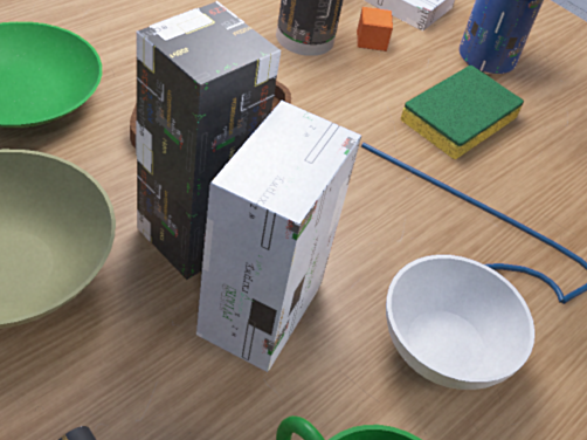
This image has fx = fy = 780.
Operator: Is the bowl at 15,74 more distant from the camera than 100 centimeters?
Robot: No
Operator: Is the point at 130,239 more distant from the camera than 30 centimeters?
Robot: Yes
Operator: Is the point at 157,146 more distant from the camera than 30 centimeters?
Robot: Yes
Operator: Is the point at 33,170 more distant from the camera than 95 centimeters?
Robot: No
